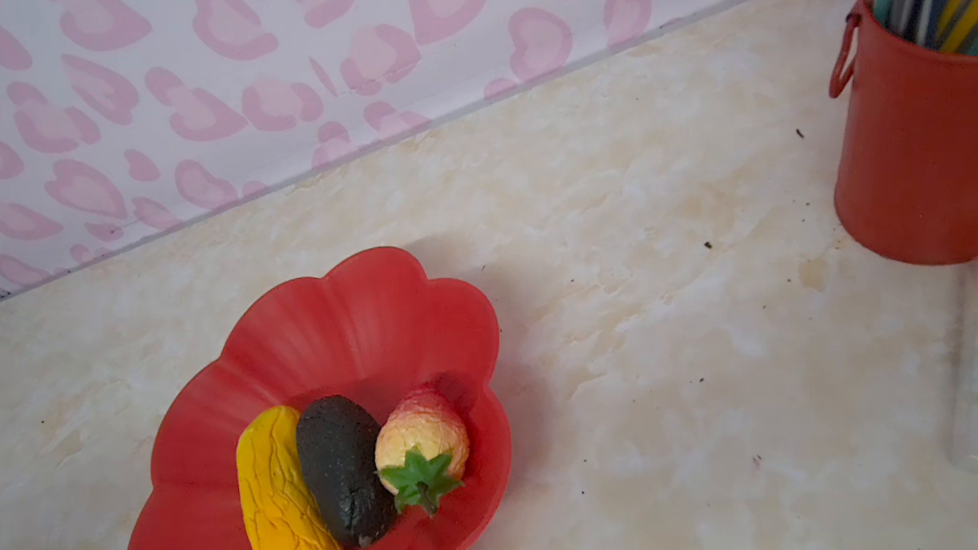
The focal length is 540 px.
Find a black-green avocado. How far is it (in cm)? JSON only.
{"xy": [338, 429], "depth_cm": 30.3}
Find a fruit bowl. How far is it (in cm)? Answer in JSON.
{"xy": [365, 333], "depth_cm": 37.4}
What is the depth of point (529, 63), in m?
0.49
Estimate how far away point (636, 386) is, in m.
0.31
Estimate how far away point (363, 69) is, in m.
0.49
